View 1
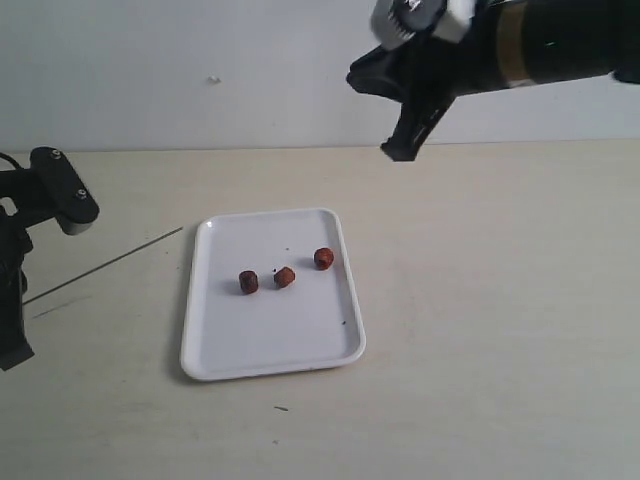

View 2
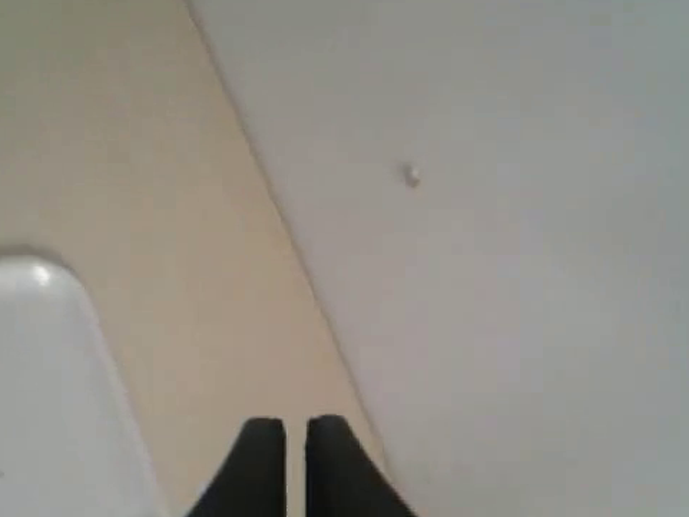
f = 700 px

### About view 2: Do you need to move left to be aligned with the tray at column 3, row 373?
yes

